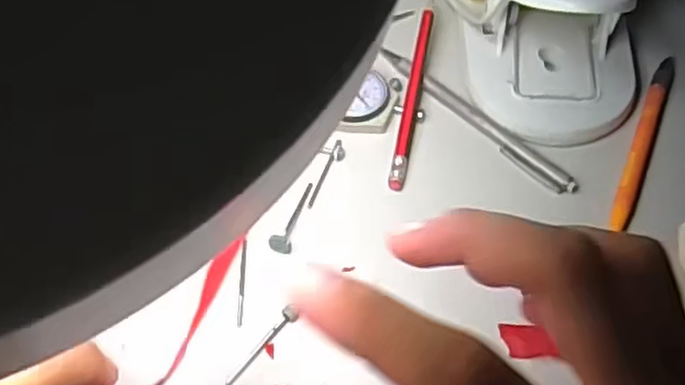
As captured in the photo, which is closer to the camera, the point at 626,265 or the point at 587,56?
the point at 626,265

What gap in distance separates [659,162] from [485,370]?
24.8 centimetres

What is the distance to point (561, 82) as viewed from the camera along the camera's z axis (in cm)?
36.2

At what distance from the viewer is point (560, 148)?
353mm

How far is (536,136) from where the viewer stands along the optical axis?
350 millimetres

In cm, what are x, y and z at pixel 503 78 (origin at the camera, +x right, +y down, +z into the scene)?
(8.9, -6.3, 36.5)

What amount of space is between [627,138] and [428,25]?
12.8cm

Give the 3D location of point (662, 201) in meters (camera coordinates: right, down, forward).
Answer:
(0.162, 0.005, 0.331)

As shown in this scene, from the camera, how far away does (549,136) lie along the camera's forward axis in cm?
35.0

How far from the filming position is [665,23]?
1.322 feet

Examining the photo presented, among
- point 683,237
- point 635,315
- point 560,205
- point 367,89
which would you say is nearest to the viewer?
point 635,315

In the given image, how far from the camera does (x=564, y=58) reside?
14.57 inches

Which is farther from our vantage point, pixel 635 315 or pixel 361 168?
pixel 361 168

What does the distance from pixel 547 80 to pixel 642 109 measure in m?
0.054

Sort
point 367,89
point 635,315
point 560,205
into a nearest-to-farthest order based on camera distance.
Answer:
point 635,315
point 560,205
point 367,89

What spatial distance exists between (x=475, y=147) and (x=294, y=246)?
11.0cm

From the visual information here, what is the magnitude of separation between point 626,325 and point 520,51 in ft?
0.792

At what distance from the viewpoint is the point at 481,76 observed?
1.213 feet

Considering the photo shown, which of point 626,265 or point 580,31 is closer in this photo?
point 626,265

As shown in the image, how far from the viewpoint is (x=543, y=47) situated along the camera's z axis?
37.5 centimetres

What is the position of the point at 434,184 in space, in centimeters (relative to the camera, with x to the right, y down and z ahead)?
(4.8, -0.4, 34.7)

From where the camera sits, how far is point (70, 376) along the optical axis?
0.183 metres

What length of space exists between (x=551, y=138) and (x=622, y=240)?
0.608 ft
